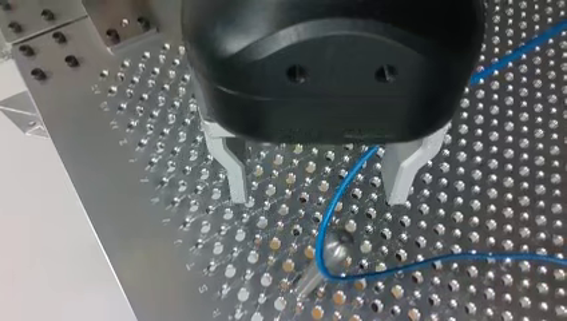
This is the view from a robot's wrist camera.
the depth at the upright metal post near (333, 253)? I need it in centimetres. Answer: 16.5 centimetres or so.
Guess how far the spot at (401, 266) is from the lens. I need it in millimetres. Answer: The camera is 314 millimetres from the spot at (401, 266).
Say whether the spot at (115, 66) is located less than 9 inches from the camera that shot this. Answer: No.
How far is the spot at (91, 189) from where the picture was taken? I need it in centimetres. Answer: Roughly 32.5 centimetres.
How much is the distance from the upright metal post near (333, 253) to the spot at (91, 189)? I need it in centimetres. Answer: Approximately 23.8 centimetres.
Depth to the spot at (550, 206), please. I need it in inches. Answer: 13.7 inches, roughly.
